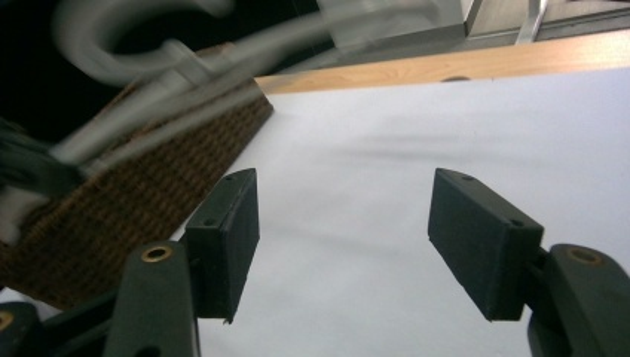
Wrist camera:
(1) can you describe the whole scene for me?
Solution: a pair of dark gripper fingers is held open over a plain white surface with a wooden edge at the back. on the left there's a brown woven basket, with some blurry grey, rod-like shapes in front of it. the area behind the basket is very dark.
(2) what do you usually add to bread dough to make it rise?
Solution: yeast
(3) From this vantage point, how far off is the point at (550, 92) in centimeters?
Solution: Depth: 30.7cm.
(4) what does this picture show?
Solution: an open dark gripper above a white surface, with a woven basket and a blurry grey object off to the left.
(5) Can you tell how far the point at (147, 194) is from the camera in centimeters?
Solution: It's 38.5cm away.
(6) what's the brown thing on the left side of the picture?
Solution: it looks like a woven basket.
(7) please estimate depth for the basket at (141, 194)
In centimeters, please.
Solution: Estimated at 38.0cm.
